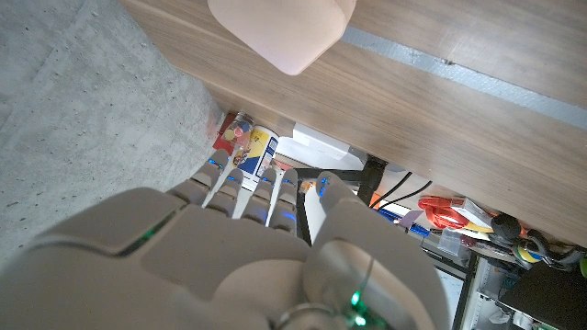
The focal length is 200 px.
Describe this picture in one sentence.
A grey robotic hand with small glowing lights reaches toward a wooden surface, with a concrete-like grey area on the left and assorted containers, cables and other clutter beyond its fingers.
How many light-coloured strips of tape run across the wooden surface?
There is one strip of tape on the wooden surface.
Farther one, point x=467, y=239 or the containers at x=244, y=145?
Point x=467, y=239.
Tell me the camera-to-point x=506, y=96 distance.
About 0.196 m.
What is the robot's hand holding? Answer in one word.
Nothing
